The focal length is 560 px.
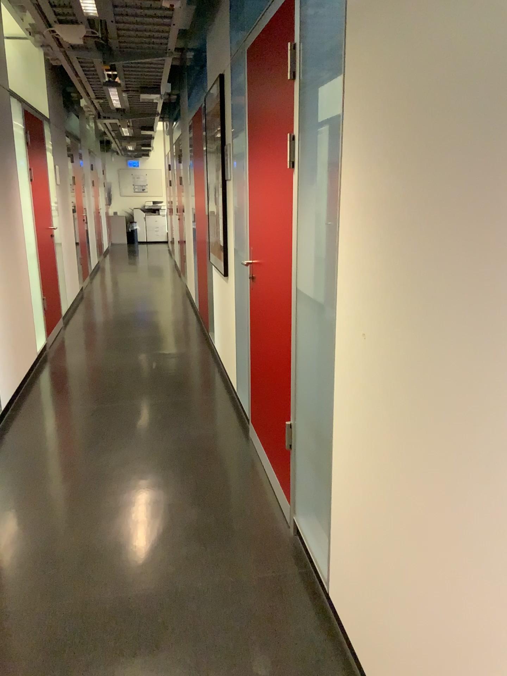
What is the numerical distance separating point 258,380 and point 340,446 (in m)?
1.27

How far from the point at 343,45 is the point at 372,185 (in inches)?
17.6

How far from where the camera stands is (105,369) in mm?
4711

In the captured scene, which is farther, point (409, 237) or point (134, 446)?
point (134, 446)

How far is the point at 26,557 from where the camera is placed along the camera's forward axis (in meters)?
2.25

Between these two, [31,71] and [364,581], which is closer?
[364,581]

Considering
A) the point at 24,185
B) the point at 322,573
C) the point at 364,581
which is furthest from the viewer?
the point at 24,185

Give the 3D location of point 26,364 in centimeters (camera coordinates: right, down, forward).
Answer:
(-168, 25, 418)

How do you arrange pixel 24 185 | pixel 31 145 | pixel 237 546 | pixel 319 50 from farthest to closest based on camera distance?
pixel 31 145
pixel 24 185
pixel 237 546
pixel 319 50

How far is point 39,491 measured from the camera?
2.75 meters

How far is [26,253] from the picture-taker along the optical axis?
4.25 m

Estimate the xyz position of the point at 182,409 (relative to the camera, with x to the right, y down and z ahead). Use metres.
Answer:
(-0.47, 0.53, 3.78)

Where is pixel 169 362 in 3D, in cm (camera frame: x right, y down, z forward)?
(-72, 27, 487)

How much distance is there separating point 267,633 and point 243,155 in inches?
87.7

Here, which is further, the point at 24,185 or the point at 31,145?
the point at 31,145

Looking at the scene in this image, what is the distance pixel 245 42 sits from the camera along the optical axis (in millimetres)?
2721

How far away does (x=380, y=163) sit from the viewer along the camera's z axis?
4.34ft

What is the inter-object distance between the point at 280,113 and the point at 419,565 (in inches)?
72.6

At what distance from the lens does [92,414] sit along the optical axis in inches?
145

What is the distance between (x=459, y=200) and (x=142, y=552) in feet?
6.23

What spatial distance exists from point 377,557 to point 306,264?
1028 millimetres

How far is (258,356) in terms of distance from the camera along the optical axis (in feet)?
9.65

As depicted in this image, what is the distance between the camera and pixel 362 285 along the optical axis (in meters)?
1.49
